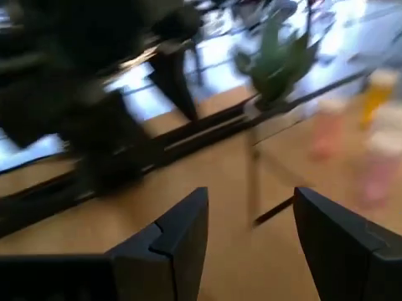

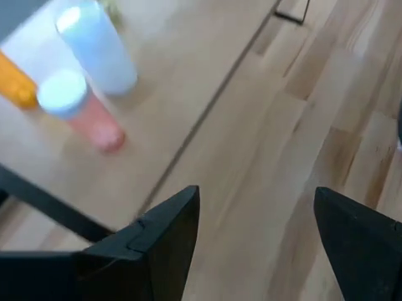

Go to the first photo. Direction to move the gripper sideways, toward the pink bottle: right.
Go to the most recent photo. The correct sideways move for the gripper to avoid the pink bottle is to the right.
